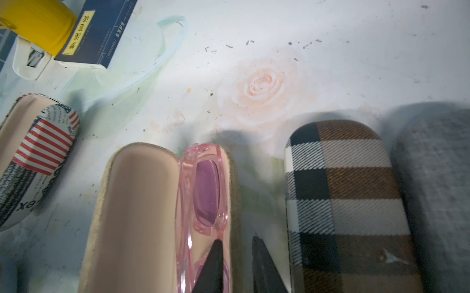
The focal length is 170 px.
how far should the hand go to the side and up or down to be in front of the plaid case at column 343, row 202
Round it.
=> right 6 cm; up 2 cm
